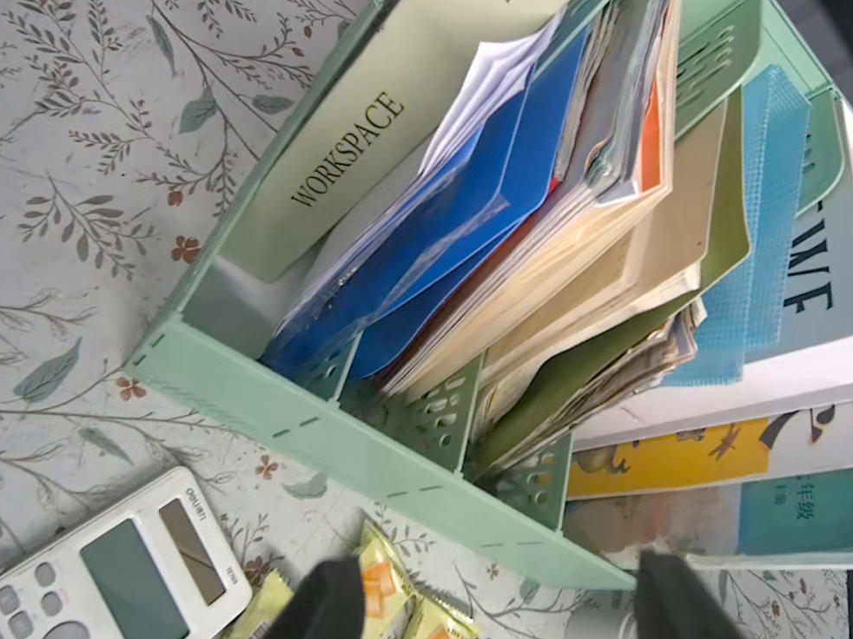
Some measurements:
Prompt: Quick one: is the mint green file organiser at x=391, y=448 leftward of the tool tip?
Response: yep

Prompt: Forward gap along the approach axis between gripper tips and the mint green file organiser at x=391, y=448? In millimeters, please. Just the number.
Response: 162

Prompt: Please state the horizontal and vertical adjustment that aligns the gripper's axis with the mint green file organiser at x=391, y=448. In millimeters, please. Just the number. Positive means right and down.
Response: -51, 130

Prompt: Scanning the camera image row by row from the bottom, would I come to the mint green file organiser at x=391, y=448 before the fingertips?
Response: nope

